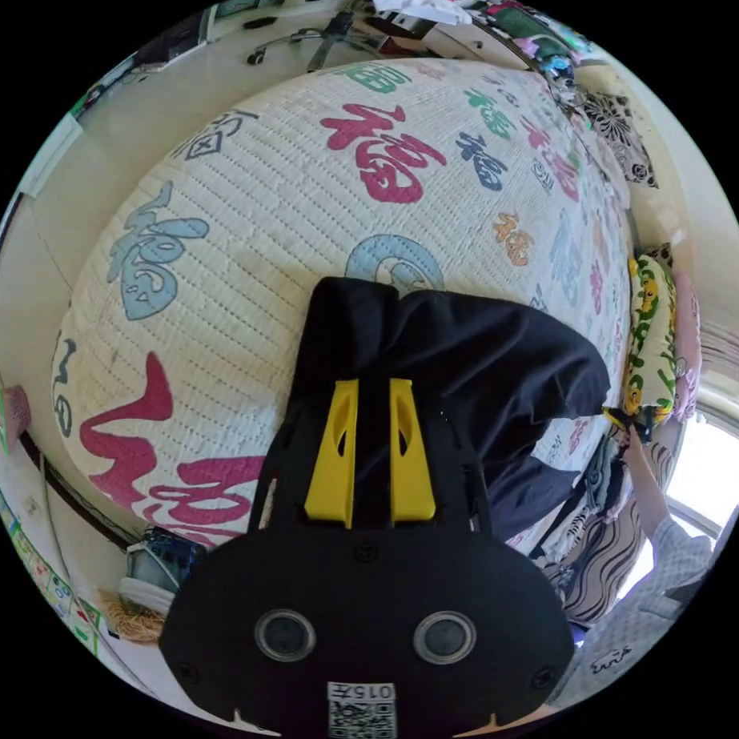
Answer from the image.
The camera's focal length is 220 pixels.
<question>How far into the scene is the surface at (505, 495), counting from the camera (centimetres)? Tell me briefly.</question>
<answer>The z-distance from the camera to the surface at (505, 495) is 24.5 centimetres.</answer>
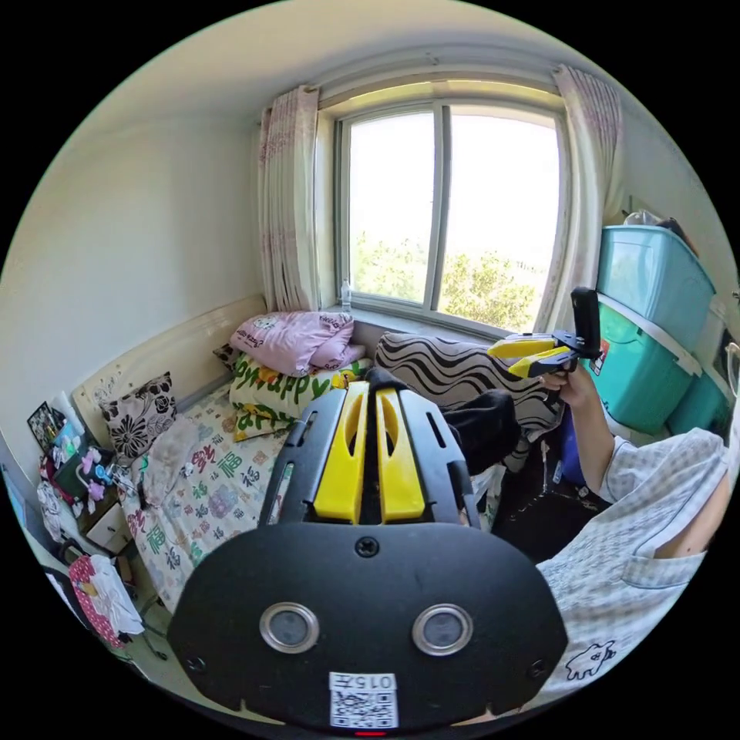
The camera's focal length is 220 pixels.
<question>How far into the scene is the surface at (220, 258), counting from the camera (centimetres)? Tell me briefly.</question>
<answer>The z-distance from the camera to the surface at (220, 258) is 114.9 centimetres.</answer>
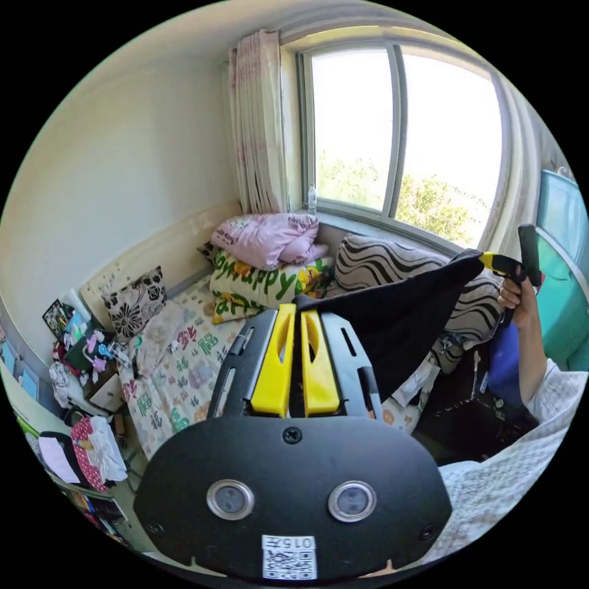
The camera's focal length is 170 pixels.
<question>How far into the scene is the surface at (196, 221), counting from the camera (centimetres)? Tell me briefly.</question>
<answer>The z-distance from the camera to the surface at (196, 221) is 121.8 centimetres.</answer>
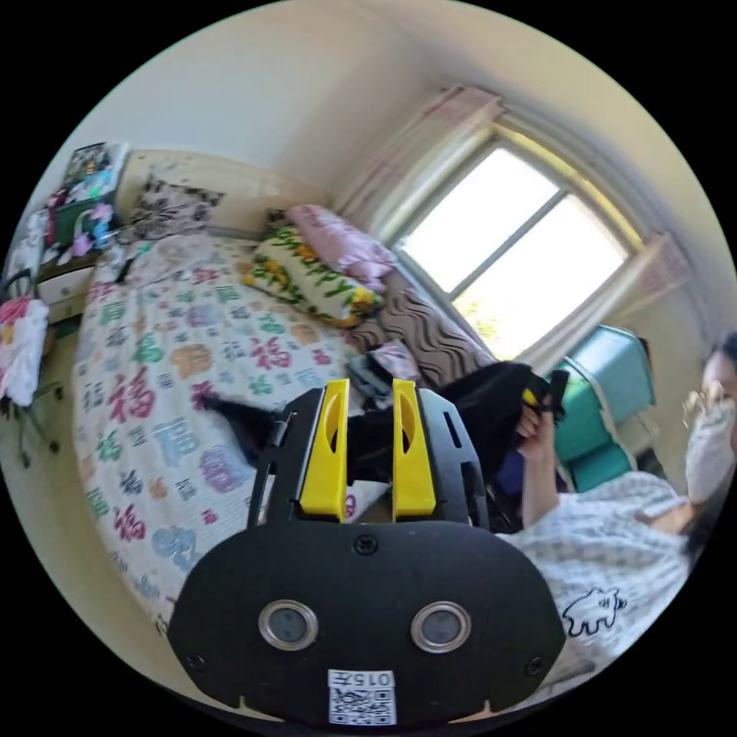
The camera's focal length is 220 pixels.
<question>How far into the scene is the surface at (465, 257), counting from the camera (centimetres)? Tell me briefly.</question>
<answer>The z-distance from the camera to the surface at (465, 257) is 123.1 centimetres.</answer>
